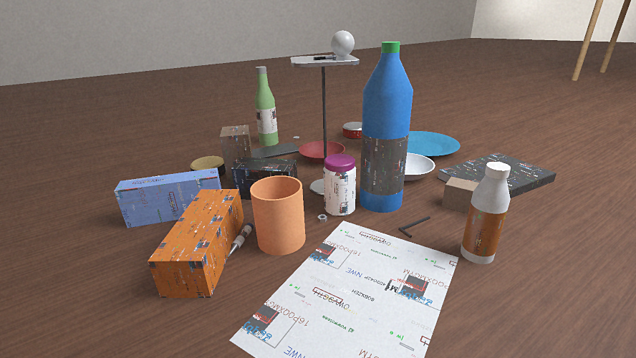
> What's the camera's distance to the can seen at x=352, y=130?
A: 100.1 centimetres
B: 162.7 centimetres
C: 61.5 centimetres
A: 100.1 centimetres
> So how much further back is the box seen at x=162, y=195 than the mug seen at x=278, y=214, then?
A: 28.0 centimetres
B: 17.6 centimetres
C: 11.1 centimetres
C: 11.1 centimetres
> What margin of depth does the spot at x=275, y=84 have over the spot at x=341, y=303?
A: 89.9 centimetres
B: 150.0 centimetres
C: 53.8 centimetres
B: 150.0 centimetres
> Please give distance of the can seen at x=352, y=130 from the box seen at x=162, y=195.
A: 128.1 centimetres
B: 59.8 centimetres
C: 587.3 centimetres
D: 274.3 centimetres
B: 59.8 centimetres
